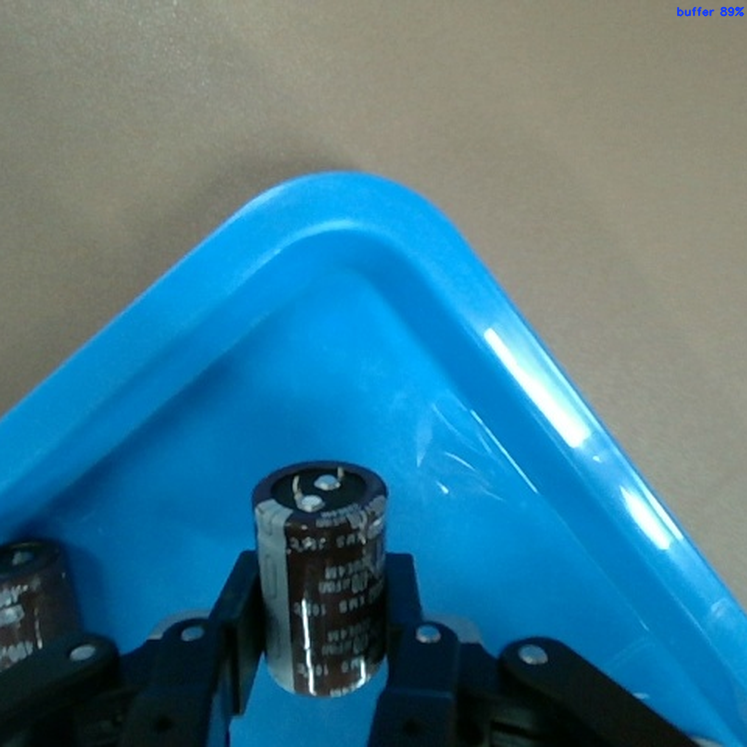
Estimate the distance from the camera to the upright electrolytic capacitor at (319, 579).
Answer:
~12.6 cm
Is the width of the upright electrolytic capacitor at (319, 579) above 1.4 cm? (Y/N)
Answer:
Y
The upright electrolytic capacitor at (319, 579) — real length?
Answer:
~5.2 cm
